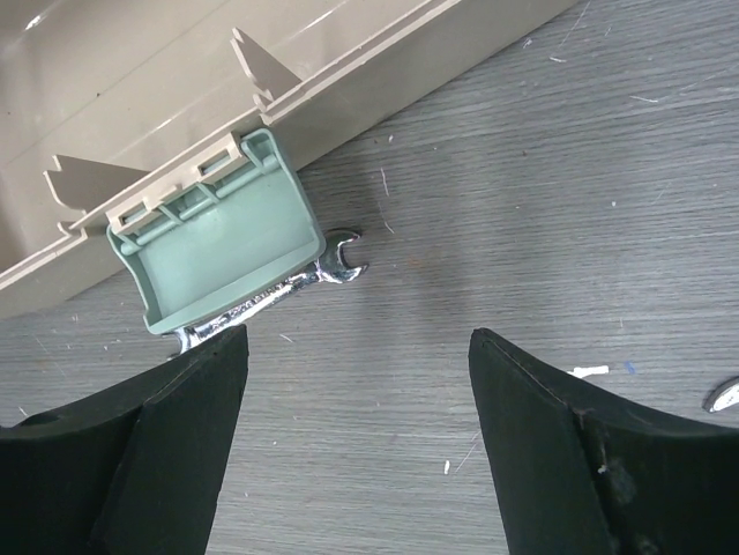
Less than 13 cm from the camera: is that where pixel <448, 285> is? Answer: No.
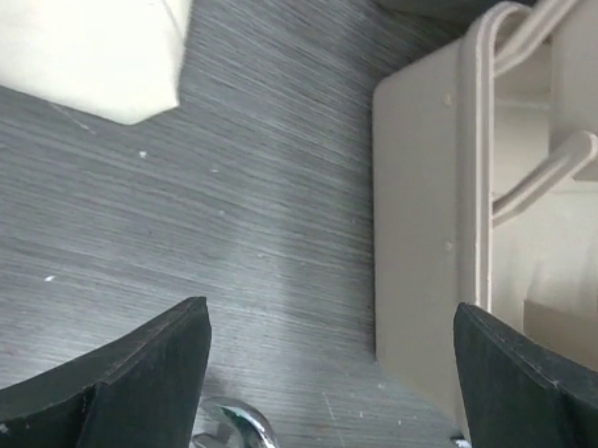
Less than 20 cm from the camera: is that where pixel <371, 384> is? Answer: No.
